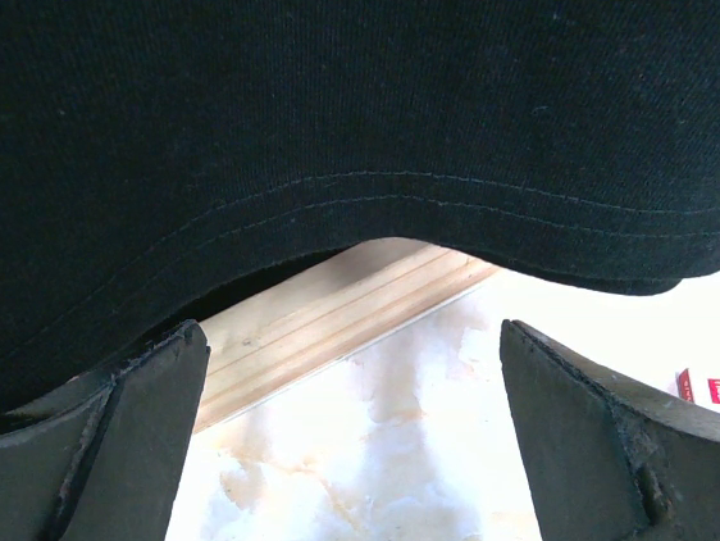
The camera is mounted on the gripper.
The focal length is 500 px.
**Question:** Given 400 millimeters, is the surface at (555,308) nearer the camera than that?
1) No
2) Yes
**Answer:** 2

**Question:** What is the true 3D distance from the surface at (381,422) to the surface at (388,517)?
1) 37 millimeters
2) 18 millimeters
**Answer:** 1

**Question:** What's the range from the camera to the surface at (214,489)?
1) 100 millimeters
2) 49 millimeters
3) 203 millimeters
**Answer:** 3

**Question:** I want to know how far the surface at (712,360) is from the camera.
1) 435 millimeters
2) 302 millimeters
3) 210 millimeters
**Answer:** 3

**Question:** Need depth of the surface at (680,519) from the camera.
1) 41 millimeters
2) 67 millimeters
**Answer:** 2

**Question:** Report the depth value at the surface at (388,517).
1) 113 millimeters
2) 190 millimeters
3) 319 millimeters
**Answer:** 2

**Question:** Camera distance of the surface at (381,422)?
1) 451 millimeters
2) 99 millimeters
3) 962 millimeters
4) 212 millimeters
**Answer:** 4

